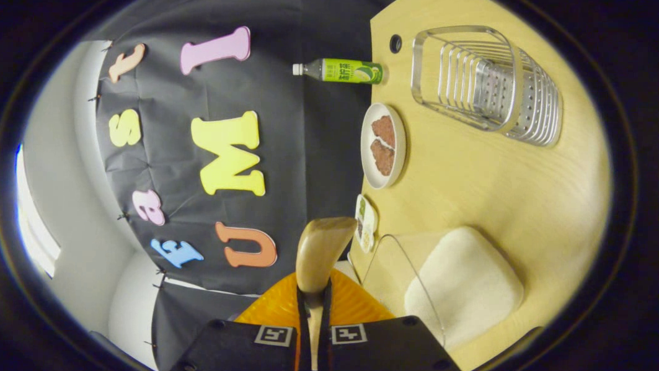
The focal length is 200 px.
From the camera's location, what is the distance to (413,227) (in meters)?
0.402

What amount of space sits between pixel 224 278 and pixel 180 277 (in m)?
0.363

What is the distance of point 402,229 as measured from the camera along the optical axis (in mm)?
444

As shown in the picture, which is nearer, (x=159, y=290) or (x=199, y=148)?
(x=199, y=148)

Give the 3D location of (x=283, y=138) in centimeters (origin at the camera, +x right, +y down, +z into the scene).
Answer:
(-15.1, -17.6, 62.5)

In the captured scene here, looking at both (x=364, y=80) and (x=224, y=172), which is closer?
(x=364, y=80)

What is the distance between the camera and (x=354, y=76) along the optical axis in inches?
14.11

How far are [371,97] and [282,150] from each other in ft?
1.187

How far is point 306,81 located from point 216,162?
18.07 inches

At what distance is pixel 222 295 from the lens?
0.866 metres

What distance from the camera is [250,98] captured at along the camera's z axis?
1.784 feet

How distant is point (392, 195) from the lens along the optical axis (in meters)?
0.497

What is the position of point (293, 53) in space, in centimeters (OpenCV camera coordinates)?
(-9.7, -47.2, 48.1)

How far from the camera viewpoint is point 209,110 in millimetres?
548

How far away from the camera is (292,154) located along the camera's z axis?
0.655 m

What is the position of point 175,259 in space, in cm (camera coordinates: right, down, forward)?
(-87.7, 48.2, 80.5)

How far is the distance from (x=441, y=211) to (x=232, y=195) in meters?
0.706

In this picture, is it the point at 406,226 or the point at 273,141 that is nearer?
the point at 406,226

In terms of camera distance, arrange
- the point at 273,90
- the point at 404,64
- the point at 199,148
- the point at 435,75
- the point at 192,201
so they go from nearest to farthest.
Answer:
the point at 435,75, the point at 404,64, the point at 273,90, the point at 199,148, the point at 192,201

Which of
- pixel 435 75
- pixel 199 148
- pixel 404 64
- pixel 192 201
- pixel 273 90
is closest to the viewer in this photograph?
pixel 435 75

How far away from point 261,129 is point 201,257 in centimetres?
80.9

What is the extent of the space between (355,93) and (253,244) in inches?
31.49

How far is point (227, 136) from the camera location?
0.607 m
